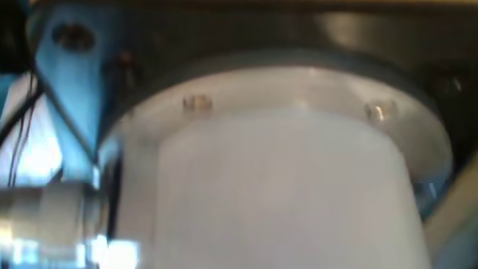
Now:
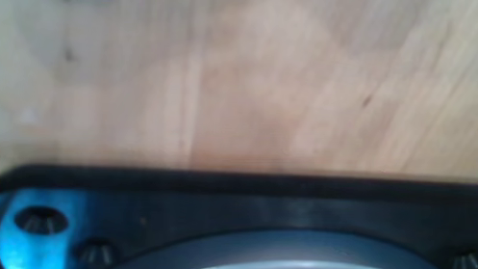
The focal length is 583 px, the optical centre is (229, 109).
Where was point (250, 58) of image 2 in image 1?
out of view
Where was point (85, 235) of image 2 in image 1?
[110, 54]
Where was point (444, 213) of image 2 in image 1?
[422, 28]
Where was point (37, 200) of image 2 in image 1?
[68, 17]
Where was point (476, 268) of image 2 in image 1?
[458, 90]
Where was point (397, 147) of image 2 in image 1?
out of view
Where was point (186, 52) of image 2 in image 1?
out of view
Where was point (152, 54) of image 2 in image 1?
out of view
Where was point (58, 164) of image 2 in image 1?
out of view
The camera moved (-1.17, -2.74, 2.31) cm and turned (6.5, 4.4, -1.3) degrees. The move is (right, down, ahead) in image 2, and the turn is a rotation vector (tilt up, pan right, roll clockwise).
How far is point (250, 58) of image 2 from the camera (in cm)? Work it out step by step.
In image 1: out of view, so can't triangulate
Depth by eye ≈ 10.9 cm
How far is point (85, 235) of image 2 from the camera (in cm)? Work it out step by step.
In image 1: (110, 54)
Lens distortion: small
Corrected for the turn = (110, 54) rotated by (-6.5, -4.4, 1.3) degrees = (64, 117)
Disparity in y = 117 - 235 = -118 px
Pixels from centre = 117 - 109 = 8 px
Depth = (focal length × move down - pixels from centre × move ahead) / disparity = (583 × (-2.74) - 8 × 2.31) / (-118) = (-1597.42 - 18.48) / (-118) = -1615.9 / (-118) = 13.7 cm
